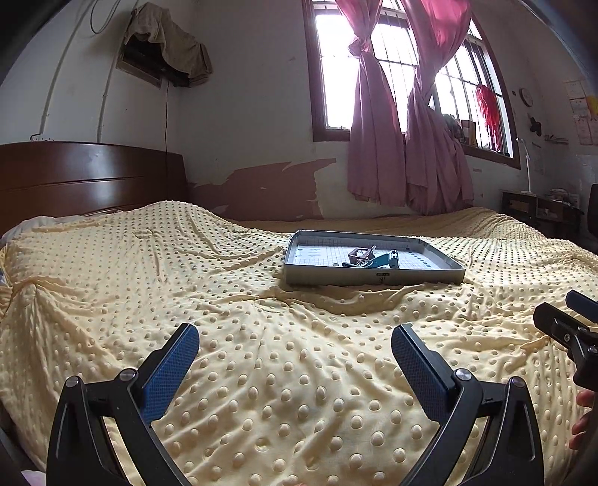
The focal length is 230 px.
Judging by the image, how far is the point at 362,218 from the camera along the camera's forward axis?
1.362 m

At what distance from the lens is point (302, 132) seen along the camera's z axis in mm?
1258

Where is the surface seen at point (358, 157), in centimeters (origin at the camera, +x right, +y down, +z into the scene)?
(37.1, -61.1, 122.8)

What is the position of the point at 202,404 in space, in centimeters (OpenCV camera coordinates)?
(-7.9, 12.1, 15.6)

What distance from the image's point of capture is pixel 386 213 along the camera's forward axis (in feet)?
4.357

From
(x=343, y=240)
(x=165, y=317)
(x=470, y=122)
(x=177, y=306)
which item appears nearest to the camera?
(x=165, y=317)

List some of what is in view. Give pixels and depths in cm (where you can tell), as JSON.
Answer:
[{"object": "bedspread", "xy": [262, 374], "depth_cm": 18.8}, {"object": "dark wooden headboard", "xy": [86, 179]}, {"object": "shallow grey metal tray", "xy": [374, 277], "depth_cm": 36.6}, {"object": "low shelf", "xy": [538, 209]}]

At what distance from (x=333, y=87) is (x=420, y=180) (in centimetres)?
83.3

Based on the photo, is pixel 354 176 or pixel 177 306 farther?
pixel 354 176

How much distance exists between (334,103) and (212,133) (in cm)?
82.4

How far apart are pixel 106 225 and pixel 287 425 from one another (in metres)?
0.628

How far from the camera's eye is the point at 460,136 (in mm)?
1164

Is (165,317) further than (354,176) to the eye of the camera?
No

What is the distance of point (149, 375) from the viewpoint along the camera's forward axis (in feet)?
0.211

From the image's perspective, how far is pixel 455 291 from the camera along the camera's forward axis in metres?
0.313

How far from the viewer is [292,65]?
1111 millimetres

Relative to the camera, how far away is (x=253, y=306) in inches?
12.36

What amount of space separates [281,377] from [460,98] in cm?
211.1
